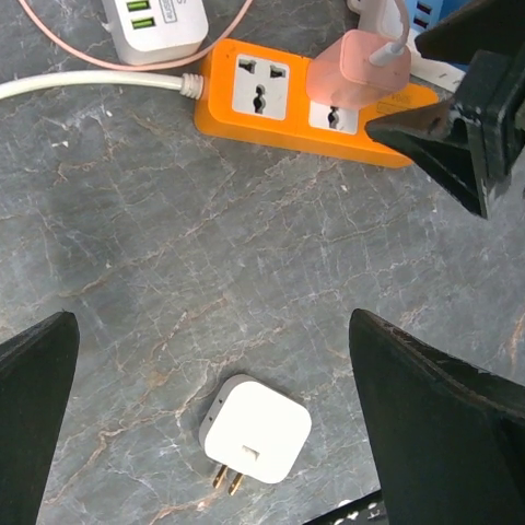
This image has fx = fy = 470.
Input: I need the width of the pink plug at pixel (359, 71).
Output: 5.5 cm
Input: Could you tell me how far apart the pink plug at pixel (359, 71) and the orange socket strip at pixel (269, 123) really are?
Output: 5.7 cm
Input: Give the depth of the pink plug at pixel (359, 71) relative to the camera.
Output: 24.7 cm
